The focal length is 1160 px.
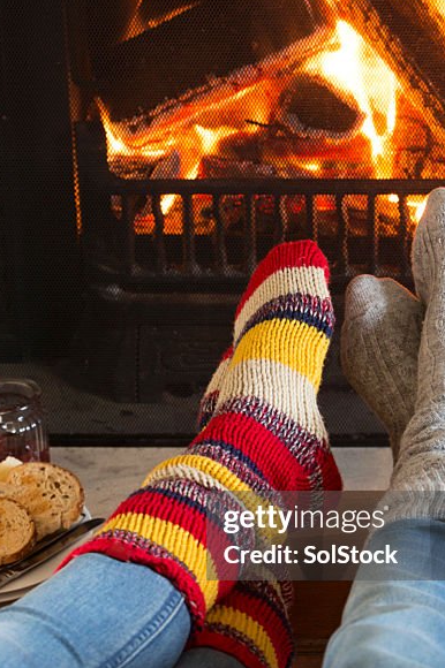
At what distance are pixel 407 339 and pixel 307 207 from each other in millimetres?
314

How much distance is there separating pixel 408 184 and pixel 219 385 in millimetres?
410

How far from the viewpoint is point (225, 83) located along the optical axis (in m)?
1.44

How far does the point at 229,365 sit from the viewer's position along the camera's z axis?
1202 mm

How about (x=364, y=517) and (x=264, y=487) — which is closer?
(x=264, y=487)

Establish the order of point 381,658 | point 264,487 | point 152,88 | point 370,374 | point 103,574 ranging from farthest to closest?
point 152,88 → point 370,374 → point 264,487 → point 103,574 → point 381,658

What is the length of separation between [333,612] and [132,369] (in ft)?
1.96

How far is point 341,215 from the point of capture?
1.49m

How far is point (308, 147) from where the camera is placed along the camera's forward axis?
1469mm

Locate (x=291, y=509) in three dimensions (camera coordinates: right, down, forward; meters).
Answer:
(0.06, 0.16, 1.05)

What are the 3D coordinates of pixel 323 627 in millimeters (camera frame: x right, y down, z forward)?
(91, 265, 1046)

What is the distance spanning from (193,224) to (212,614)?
0.75 metres

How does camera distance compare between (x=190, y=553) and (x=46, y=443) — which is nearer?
(x=190, y=553)

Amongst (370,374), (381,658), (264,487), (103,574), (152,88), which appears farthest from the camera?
(152,88)

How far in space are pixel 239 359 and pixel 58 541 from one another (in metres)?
0.26

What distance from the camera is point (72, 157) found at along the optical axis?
1.48 meters

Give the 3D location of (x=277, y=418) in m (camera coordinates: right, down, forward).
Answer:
(0.05, 0.08, 1.06)

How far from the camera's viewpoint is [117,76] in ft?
4.76

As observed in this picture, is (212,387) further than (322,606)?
Yes

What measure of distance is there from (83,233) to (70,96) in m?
0.17

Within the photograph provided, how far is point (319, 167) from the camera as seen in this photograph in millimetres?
1476

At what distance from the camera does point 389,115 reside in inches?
57.5

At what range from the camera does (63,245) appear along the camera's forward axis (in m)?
1.51
